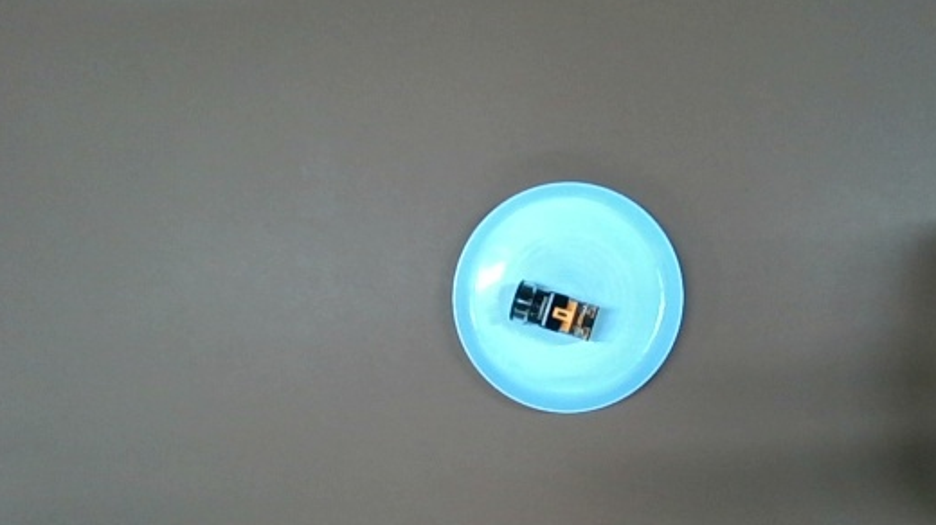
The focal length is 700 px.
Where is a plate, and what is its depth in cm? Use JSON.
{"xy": [569, 373], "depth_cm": 58.1}
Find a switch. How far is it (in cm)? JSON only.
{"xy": [555, 310], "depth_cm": 54.4}
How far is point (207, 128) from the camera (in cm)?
58.8
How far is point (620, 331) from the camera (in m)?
0.574
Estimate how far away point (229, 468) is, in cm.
60.7
